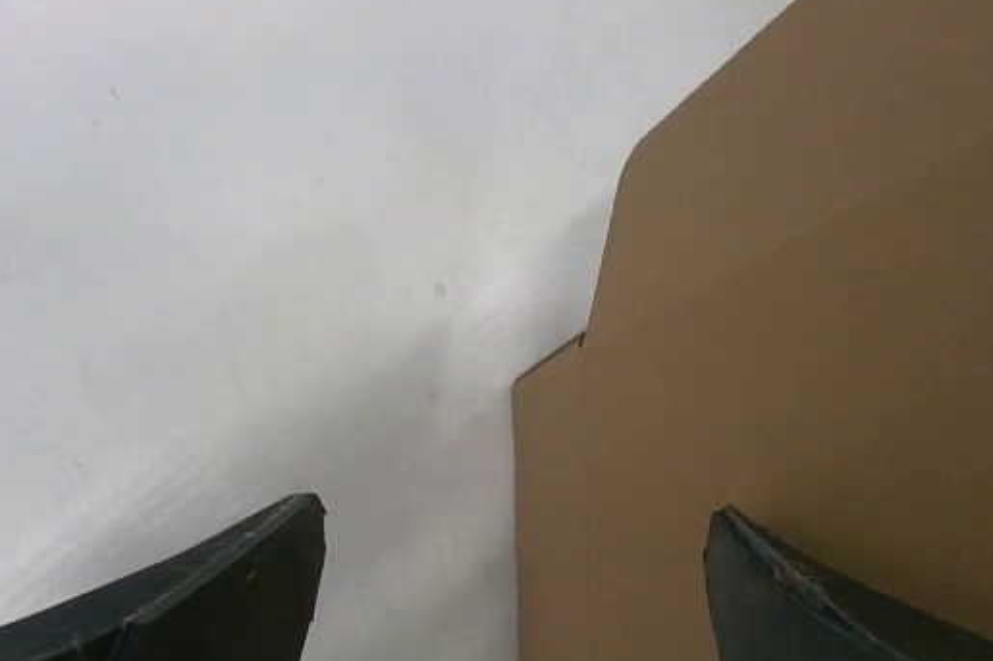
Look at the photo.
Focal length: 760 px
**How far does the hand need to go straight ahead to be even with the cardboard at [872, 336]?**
1.3 centimeters.

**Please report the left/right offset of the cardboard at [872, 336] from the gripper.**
6.2 centimeters right.

